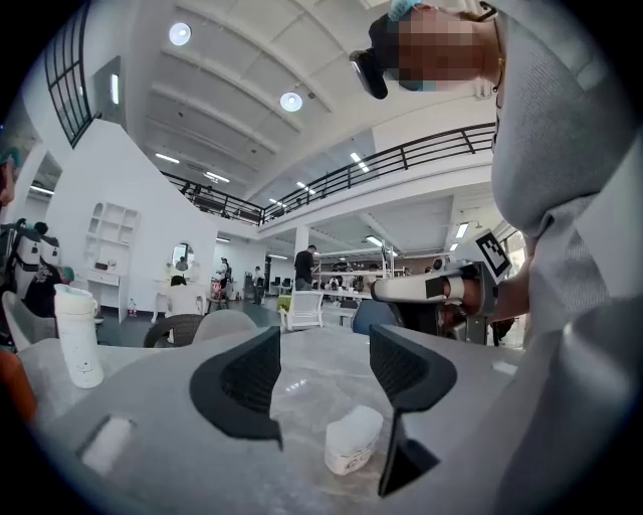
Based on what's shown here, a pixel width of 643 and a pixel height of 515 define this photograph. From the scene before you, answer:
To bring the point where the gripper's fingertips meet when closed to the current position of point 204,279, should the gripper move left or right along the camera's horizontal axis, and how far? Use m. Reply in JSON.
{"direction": "left", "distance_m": 2.484}

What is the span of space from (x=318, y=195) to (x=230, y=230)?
3093mm

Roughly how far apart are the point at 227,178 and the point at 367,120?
6.85 m

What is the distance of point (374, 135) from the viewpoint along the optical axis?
10.309ft

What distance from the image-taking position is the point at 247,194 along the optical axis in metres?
6.98

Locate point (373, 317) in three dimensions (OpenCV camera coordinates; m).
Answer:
(0.411, 0.546, 1.169)

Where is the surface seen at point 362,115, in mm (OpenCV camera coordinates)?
(1065, -3801, 3295)

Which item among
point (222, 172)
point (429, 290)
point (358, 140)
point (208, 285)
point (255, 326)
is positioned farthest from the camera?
point (222, 172)

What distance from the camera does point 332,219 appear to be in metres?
3.41

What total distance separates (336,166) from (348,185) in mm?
3590

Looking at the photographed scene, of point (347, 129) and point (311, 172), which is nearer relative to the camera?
point (347, 129)

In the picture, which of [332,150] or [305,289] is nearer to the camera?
[305,289]

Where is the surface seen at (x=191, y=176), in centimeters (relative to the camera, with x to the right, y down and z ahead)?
(-640.2, -364.5, 548.4)

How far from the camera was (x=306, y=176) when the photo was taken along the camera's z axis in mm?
6784

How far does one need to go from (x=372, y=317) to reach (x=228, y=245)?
5.83 meters

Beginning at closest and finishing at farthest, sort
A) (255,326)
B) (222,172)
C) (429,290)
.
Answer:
(429,290)
(255,326)
(222,172)

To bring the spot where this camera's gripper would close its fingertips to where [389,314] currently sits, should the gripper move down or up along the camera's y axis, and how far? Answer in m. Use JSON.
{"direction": "down", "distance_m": 0.479}

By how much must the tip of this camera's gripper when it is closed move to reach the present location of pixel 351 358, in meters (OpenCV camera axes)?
(0.084, 0.305, 0.333)

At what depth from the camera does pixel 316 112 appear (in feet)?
13.04

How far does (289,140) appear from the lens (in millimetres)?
5124

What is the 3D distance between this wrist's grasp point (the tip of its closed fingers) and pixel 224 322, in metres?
0.83

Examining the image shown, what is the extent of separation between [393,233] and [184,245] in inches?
220.24

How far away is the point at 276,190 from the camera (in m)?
7.84

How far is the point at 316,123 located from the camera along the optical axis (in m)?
4.29

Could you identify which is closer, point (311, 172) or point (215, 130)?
point (215, 130)

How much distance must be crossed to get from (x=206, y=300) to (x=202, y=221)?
1.68 meters

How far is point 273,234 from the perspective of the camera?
4.73 metres
